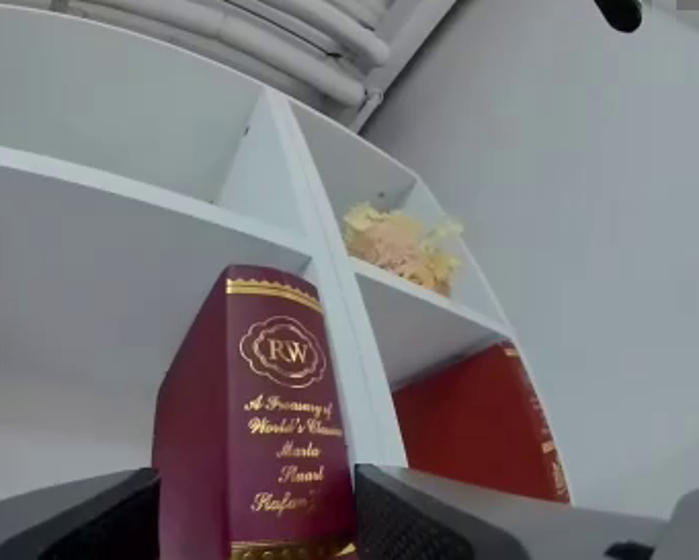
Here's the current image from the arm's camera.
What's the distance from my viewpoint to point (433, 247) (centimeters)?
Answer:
28.2cm, roughly.
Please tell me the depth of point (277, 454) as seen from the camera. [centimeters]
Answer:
Close to 8.6cm.
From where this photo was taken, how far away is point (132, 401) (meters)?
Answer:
0.243m.
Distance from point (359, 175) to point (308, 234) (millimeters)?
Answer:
Roughly 340mm.
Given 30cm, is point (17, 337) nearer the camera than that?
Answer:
Yes
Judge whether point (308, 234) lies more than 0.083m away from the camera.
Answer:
Yes
